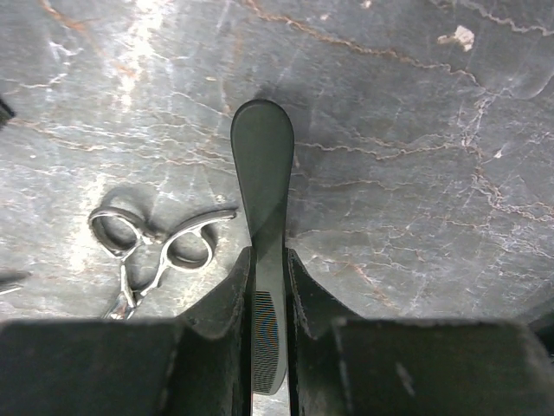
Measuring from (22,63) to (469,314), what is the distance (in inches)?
8.92

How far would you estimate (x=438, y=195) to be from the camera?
137 millimetres

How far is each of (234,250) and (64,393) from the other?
131 millimetres

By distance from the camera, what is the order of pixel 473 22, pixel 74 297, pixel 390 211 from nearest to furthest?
pixel 473 22
pixel 390 211
pixel 74 297

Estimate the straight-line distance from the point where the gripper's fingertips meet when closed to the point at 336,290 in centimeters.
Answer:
4.6

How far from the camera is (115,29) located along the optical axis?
0.350 feet

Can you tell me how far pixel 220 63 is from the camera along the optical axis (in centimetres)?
11.1

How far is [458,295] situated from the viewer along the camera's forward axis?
17.1 centimetres

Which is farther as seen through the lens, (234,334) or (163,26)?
(163,26)

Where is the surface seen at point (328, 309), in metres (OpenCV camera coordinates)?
(0.013, 0.025, 0.082)

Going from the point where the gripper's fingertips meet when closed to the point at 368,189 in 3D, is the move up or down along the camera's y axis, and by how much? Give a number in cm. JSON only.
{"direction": "up", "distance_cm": 2.9}

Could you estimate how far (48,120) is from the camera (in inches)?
4.97

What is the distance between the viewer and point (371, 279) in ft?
0.549

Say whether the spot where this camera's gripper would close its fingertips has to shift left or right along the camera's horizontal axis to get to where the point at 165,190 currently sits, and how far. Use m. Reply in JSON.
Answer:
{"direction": "left", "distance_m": 0.044}

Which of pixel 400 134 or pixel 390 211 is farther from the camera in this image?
pixel 390 211

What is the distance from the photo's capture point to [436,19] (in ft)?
0.329

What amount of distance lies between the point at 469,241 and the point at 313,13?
0.116 metres

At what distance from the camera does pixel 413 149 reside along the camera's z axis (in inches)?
4.94

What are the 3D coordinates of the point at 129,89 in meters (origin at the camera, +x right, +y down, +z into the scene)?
(-0.051, -0.042, 0.118)

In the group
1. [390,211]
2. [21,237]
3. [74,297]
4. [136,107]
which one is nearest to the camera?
[136,107]

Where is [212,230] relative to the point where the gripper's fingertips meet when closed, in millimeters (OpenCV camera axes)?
(-27, -11, 5)

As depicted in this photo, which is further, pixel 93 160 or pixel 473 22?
pixel 93 160

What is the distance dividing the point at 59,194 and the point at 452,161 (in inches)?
6.41

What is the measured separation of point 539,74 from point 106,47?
14.1cm

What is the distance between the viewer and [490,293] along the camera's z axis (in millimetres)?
169

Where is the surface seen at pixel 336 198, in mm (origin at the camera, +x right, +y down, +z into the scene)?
(25, -4, 140)

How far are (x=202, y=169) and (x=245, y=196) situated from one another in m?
0.022
